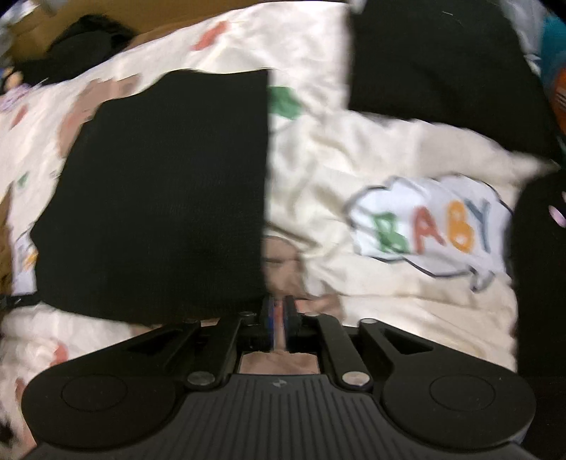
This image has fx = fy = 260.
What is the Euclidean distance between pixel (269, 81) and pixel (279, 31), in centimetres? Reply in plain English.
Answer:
About 13.9 cm.
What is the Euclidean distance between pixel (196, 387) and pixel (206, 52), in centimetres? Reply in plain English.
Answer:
About 41.9 cm.
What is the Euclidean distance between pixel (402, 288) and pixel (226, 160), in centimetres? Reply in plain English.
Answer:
About 17.8 cm.
